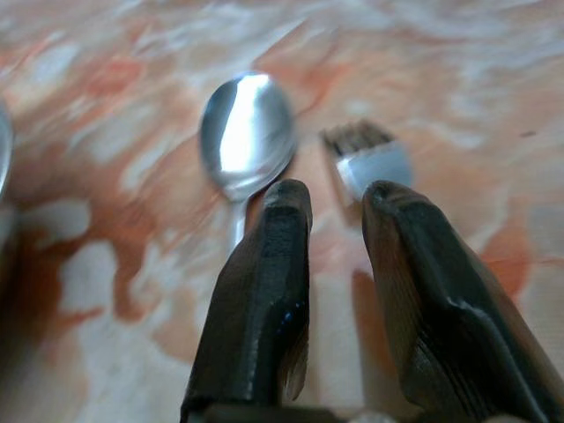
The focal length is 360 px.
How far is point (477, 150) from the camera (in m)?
0.14
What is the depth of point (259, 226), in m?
0.08
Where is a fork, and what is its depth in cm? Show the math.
Position in the image: (369, 159)
Endpoints: (333, 169), (403, 147)
Span in the image = √((403 − 333)² + (169 − 147)²) = 73 px
True span ≈ 2.7 cm
Depth = focal length × true span ÷ span in the image = 360 × 2.7 ÷ 73 = 13.3 cm
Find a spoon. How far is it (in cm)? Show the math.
Position in the image: (246, 128)
Endpoints: (206, 171), (295, 144)
Span in the image = √((295 − 206)² + (171 − 144)²) = 93 px
True span ≈ 3.6 cm
Depth = focal length × true span ÷ span in the image = 360 × 3.6 ÷ 93 = 13.9 cm
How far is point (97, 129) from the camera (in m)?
0.18
